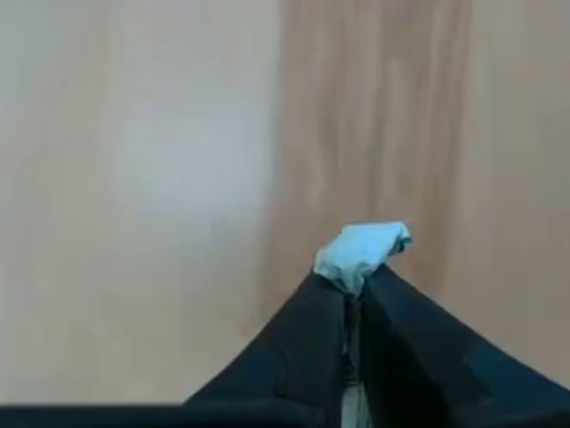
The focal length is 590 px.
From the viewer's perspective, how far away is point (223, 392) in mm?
63

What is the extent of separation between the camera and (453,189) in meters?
0.142

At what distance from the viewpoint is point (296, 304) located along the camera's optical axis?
87mm

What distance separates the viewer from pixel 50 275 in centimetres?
16.0

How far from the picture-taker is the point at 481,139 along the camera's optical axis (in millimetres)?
140

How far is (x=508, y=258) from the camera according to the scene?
141mm

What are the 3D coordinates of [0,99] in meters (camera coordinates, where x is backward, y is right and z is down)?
(-0.160, -0.077, -0.031)

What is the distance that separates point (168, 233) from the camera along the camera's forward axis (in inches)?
6.07

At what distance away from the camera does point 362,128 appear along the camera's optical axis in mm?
145

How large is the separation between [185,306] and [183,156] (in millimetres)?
39

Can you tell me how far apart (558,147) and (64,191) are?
0.125m

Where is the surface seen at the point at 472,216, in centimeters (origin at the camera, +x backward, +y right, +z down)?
(-14.2, 4.5, 0.1)

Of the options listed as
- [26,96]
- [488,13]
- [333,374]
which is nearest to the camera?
[333,374]

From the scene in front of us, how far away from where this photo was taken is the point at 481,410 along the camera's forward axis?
58mm

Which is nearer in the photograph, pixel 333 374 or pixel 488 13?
pixel 333 374

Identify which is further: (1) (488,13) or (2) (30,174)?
(2) (30,174)

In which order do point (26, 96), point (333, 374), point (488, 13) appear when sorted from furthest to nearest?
point (26, 96) > point (488, 13) > point (333, 374)

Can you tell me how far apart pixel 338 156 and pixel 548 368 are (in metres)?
0.072

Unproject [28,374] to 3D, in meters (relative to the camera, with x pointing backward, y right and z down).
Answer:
(-0.162, -0.069, 0.043)

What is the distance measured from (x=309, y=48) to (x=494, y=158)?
0.172 feet

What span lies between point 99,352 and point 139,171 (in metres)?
0.049
